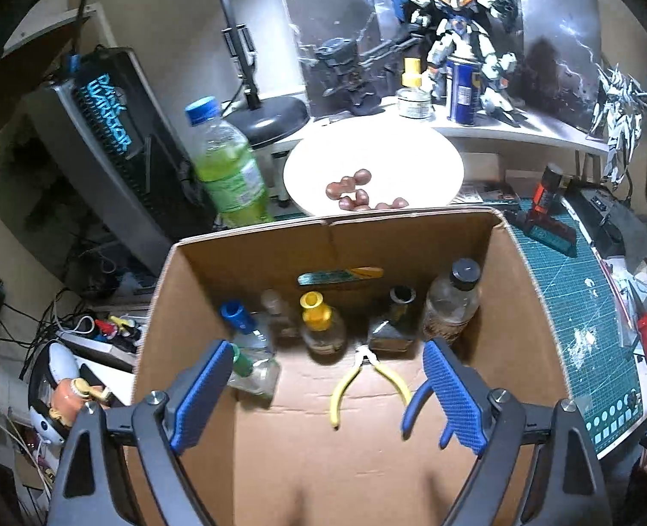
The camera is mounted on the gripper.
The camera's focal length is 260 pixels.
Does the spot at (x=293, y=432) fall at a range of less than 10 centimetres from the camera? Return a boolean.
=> false
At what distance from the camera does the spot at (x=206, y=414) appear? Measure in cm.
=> approximately 7.4 centimetres
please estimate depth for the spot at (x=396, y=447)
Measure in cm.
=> approximately 20.3 centimetres
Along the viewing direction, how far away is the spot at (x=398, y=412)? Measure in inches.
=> approximately 8.8 inches
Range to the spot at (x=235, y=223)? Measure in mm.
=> approximately 276 millimetres
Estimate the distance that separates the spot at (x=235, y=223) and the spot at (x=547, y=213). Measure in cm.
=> approximately 49.0 centimetres
